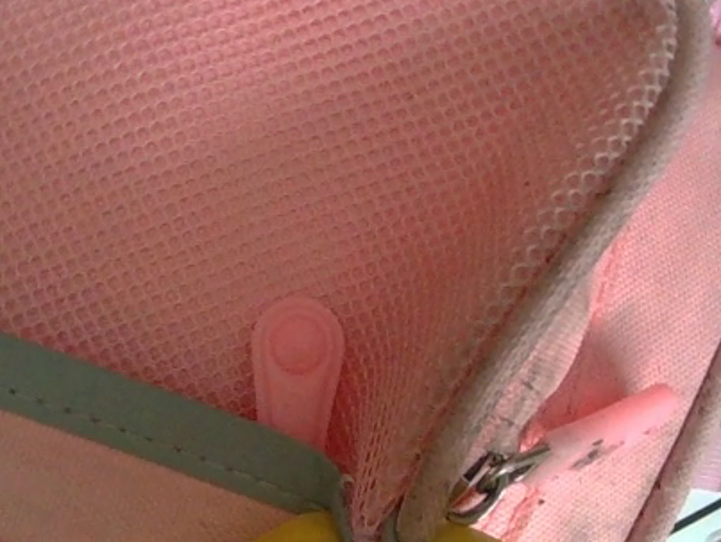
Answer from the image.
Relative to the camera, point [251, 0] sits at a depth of 93 millimetres.
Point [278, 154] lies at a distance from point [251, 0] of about 20 millimetres.
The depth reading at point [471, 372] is 82 millimetres.
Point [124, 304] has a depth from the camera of 95 millimetres.
